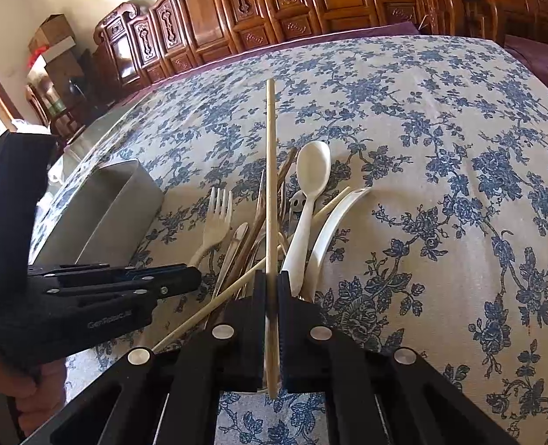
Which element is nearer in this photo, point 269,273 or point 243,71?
point 269,273

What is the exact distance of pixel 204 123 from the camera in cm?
40.0

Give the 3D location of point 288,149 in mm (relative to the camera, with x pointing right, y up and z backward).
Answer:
(15, 77, -278)

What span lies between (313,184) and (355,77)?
0.234 meters

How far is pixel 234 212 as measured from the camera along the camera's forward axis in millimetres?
243

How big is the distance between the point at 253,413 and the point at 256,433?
0.045 feet

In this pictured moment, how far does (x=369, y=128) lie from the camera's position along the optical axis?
0.260m

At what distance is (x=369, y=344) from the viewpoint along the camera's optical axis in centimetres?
13.8

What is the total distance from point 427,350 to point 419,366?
0.272ft

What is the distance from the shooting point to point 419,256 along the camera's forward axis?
160mm

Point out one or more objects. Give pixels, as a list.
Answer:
- pale chopstick [270,180]

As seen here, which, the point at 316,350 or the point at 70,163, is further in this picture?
the point at 70,163

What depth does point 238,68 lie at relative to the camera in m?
0.550

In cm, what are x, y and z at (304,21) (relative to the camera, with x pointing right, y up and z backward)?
(13.9, 89.9, -96.2)

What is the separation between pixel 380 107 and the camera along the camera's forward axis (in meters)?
0.277

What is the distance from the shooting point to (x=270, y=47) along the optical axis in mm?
1028

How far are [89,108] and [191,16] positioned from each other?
3.230 feet

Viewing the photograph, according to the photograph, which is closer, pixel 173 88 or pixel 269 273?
pixel 269 273
